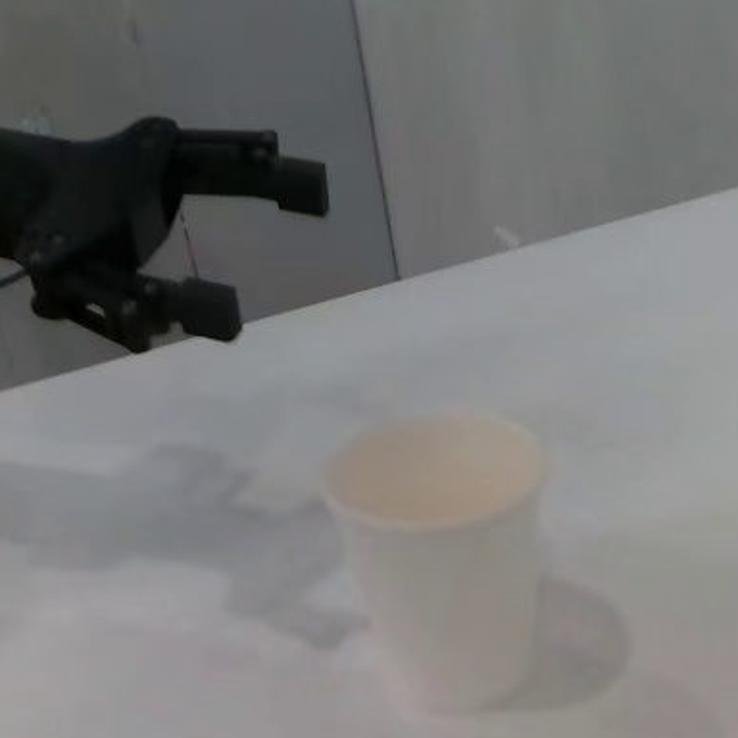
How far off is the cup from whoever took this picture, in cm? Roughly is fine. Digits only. 36
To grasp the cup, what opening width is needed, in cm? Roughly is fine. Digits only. 6
